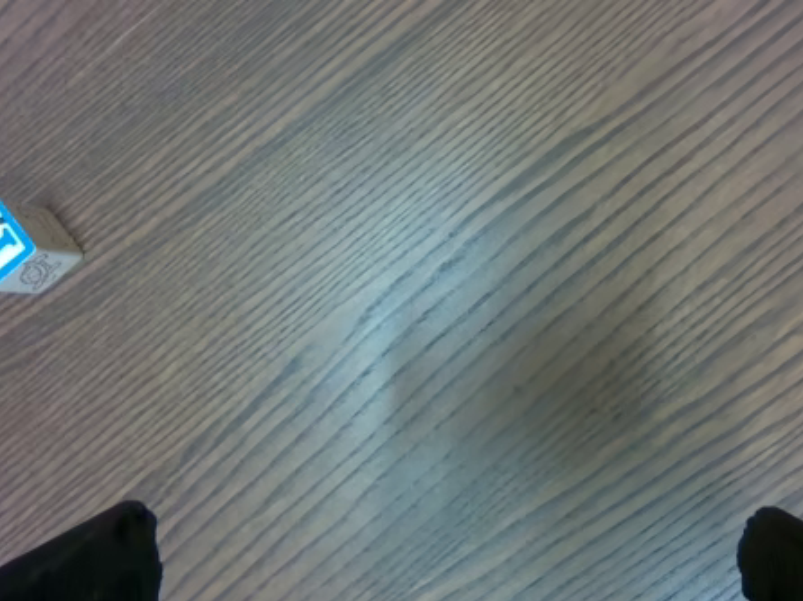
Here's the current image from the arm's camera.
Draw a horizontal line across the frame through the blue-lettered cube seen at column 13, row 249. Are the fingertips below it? Yes.
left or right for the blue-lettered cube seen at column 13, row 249 Left!
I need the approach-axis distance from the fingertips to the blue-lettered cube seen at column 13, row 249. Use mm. The blue-lettered cube seen at column 13, row 249: 166mm.
